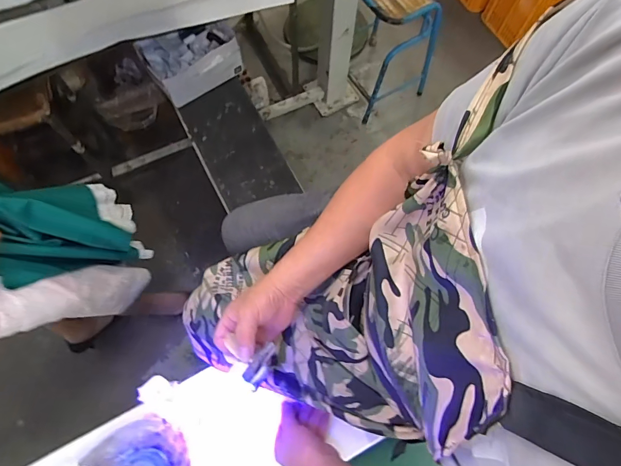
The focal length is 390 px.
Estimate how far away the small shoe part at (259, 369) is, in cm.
51.7
